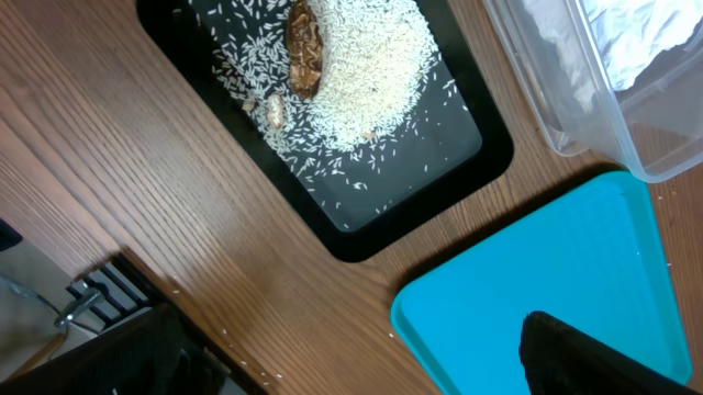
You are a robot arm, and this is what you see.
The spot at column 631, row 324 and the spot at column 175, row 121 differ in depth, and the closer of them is the spot at column 175, row 121.
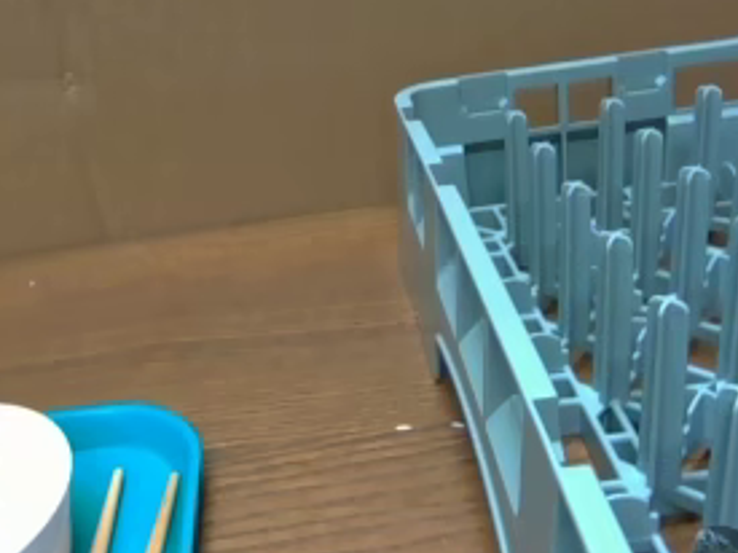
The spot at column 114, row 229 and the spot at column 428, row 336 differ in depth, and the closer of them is the spot at column 428, row 336.
